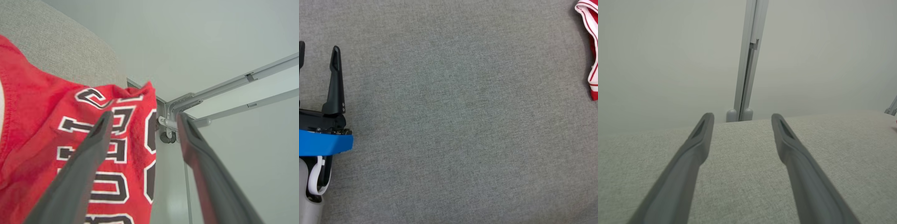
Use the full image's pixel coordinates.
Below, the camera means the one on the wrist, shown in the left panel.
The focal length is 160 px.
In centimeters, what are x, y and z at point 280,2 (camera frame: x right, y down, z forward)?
(35.5, -29.5, 42.1)

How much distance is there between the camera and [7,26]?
0.17 metres

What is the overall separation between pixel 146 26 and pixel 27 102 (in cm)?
46.2

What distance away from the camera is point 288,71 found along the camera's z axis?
0.59m

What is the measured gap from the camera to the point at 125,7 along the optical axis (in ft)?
1.53

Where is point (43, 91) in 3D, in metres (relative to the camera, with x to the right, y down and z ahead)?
(-0.115, -0.022, 0.172)

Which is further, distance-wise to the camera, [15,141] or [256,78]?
[256,78]

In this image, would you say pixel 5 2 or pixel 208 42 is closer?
pixel 5 2

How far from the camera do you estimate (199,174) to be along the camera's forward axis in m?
0.07

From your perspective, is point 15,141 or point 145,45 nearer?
point 15,141

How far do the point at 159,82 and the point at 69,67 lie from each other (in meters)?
0.57

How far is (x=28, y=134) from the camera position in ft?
0.51

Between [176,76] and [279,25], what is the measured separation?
1.247 ft

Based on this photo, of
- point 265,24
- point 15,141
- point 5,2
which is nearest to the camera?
point 15,141

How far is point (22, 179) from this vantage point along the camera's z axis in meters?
0.14

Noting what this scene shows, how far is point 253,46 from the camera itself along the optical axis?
55.3 centimetres

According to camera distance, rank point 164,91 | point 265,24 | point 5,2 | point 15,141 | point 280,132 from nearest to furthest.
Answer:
point 15,141
point 5,2
point 265,24
point 280,132
point 164,91

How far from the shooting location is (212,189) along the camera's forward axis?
0.06 meters

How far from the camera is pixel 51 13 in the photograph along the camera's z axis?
0.23 meters

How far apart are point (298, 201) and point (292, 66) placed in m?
0.47

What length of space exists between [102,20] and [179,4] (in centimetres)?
23.8

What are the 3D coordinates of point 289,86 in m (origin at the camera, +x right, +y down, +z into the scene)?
(0.564, -0.102, 0.649)

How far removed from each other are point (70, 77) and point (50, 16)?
9.9 cm
